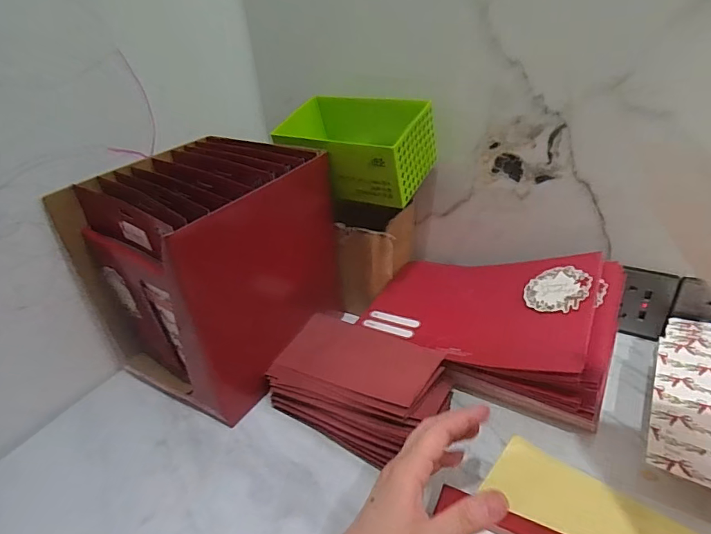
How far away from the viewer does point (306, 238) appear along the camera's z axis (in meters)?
0.650

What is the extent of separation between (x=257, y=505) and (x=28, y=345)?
0.311 meters

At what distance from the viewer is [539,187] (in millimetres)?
554

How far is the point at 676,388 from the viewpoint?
444 millimetres

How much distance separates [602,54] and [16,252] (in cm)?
61.4

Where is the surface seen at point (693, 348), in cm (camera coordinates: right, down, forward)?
(35.6, 8.6, 48.1)

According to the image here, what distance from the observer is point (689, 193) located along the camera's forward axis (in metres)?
0.477

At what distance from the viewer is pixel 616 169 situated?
503 mm

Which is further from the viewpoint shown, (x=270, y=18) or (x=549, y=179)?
(x=270, y=18)

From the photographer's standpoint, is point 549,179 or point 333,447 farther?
point 549,179

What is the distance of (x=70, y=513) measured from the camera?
0.426 m

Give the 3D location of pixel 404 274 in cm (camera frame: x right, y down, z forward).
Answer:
(6.9, 1.1, 64.1)

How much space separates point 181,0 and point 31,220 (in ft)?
1.247

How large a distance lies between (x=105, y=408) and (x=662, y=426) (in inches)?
22.91

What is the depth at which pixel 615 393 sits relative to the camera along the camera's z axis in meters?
0.499

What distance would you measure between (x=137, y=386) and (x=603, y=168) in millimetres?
602

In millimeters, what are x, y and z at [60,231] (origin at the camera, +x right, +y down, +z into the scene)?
(-317, -38, 490)

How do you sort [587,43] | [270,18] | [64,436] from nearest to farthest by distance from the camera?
1. [587,43]
2. [64,436]
3. [270,18]

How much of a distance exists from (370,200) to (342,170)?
0.052 m

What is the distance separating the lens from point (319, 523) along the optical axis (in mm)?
405

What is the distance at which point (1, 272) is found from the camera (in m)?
0.444

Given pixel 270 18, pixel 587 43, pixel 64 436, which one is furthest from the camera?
pixel 270 18

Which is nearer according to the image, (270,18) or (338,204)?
(338,204)
